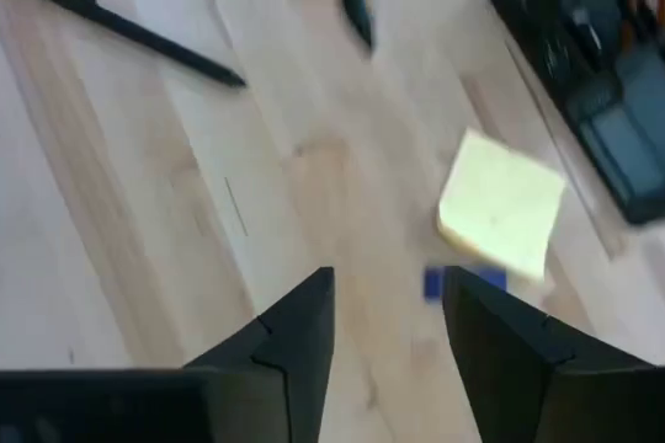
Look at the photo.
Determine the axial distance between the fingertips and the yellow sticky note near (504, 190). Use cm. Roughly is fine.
The yellow sticky note near (504, 190) is 15 centimetres ahead.
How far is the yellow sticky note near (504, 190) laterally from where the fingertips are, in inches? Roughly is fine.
Something like 3 inches to the right.
